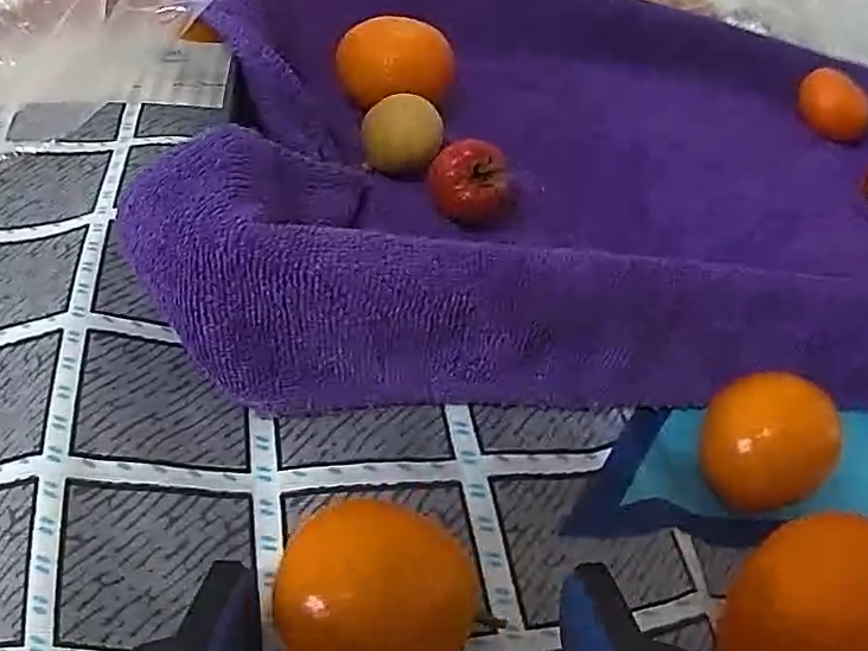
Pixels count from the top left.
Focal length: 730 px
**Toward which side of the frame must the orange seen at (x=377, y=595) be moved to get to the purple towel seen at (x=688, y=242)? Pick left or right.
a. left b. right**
b. right

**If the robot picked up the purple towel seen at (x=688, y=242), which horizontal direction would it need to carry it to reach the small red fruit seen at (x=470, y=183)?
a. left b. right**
a. left

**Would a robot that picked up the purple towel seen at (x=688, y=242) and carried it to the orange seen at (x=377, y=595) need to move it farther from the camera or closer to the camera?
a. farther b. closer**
b. closer

